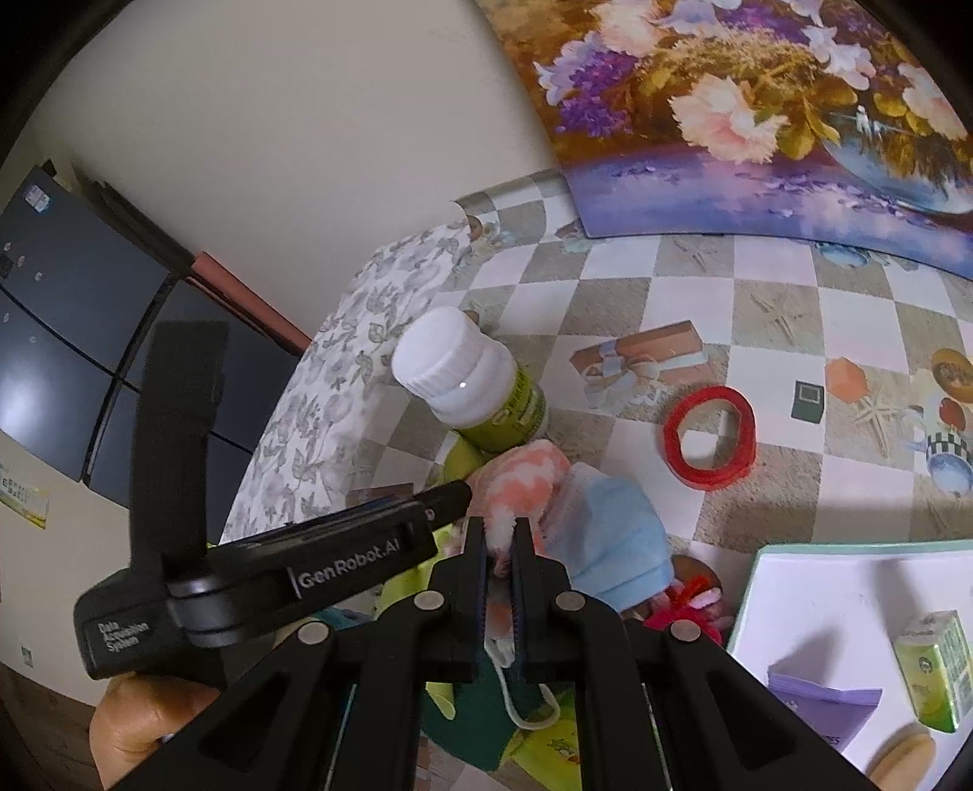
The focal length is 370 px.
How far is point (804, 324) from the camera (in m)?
0.170
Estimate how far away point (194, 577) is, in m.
0.062
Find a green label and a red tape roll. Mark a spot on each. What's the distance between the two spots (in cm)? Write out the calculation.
Green label: at (518, 421), depth: about 22.2 cm
Red tape roll: at (737, 468), depth: about 15.7 cm
Difference in the image plane: about 11.0 cm
Depth difference = 22.2 - 15.7 = 6.5 cm
Total distance = sqrt(difference in the image plane^2 + depth difference^2) = sqrt(11.0^2 + 6.5^2) = 12.8 cm
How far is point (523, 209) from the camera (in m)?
0.369
